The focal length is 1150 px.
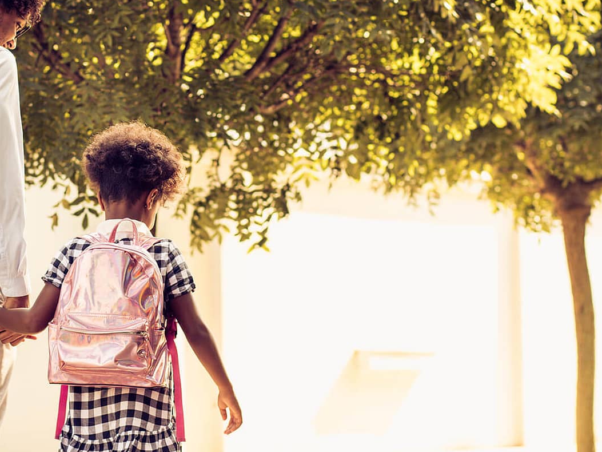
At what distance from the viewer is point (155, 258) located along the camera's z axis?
327cm

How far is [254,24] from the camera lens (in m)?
6.62

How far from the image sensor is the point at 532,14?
19.9ft

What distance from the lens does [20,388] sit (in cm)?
915

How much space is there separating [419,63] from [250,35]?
1.06 m

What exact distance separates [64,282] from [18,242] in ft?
0.56

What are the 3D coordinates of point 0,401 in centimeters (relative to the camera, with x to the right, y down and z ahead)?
(-87, 51, 332)

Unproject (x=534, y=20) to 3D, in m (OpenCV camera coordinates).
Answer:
(1.30, -1.14, 6.42)

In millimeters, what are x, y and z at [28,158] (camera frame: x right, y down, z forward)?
(-1523, -376, 6415)

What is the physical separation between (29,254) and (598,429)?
25.9ft

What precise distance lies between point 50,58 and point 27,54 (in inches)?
7.1

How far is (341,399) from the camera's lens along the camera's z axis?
11433 millimetres

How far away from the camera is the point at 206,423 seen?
33.8ft

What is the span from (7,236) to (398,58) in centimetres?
388

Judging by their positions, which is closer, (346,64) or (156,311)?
(156,311)

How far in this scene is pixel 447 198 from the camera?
41.3ft

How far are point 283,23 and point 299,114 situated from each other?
0.74 metres

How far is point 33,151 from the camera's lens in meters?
6.23

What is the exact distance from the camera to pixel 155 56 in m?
6.19

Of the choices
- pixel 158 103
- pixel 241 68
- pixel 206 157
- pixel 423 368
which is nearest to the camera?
pixel 158 103

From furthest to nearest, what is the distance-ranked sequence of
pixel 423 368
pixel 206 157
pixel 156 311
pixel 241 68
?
pixel 423 368
pixel 206 157
pixel 241 68
pixel 156 311

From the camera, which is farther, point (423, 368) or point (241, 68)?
point (423, 368)

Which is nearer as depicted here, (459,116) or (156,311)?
(156,311)
